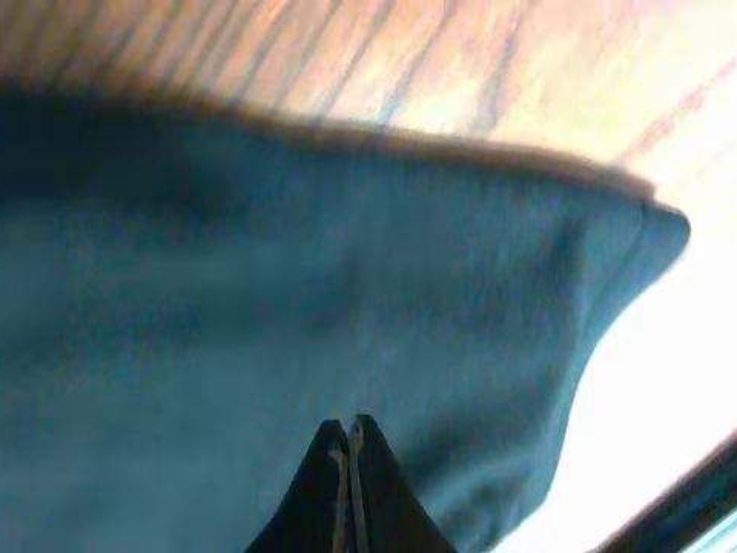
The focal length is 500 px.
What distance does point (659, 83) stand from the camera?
137 millimetres

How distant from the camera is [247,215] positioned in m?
0.119

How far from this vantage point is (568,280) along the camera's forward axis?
0.156 meters

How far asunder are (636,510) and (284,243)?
214 millimetres

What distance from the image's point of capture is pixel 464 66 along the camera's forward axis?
119 mm

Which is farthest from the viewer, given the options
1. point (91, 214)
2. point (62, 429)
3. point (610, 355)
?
point (610, 355)

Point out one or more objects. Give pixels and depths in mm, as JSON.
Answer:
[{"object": "dark cloth", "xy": [165, 309], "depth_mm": 123}]

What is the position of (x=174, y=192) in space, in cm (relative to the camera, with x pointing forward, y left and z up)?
(11.2, 4.5, 1.9)

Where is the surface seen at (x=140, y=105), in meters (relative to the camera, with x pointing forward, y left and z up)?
(0.102, 0.048, 0.036)

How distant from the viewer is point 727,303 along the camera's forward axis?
0.186 metres

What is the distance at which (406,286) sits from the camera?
5.65 inches

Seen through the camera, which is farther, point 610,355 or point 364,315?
point 610,355

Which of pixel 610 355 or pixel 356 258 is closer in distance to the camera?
pixel 356 258

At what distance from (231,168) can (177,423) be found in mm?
75

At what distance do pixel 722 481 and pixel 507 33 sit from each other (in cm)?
22.8

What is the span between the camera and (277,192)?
4.69 inches

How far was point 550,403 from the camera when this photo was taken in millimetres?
176

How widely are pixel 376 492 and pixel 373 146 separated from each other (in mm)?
81
